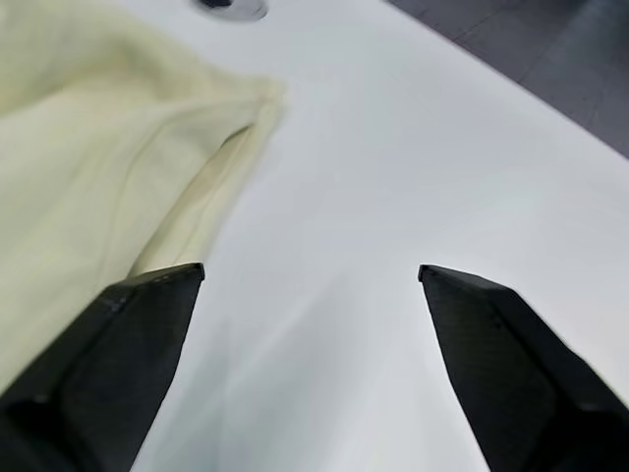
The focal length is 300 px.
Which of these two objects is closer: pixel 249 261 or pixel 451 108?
pixel 249 261

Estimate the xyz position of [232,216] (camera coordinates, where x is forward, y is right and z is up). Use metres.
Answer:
(0.162, -0.045, 0.019)

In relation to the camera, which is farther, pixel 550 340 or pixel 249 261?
pixel 249 261

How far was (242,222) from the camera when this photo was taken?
0.534ft

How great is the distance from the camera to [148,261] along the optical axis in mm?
136

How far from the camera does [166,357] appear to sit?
0.083 metres

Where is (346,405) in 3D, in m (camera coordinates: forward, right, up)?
(0.132, 0.014, -0.068)

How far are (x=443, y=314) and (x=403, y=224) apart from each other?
0.112 meters

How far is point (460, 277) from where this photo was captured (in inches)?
3.33

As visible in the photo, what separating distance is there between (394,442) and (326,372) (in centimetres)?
4.0

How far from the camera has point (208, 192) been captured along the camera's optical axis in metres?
0.164

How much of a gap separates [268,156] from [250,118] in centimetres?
3.1

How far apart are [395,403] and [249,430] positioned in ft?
0.215

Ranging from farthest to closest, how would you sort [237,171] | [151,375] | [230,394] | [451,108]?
1. [451,108]
2. [237,171]
3. [230,394]
4. [151,375]

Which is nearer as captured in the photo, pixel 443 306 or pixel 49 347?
pixel 49 347

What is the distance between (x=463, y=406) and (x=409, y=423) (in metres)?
0.065

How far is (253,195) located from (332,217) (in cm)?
4.9

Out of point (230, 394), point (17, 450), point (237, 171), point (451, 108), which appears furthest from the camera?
point (451, 108)

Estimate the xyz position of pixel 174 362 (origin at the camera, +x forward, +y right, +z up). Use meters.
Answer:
(0.089, -0.041, -0.033)

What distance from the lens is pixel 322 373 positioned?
13.6 centimetres

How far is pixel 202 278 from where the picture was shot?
10.4 centimetres

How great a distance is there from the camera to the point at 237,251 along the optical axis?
0.507ft

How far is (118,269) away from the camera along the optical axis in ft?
0.419
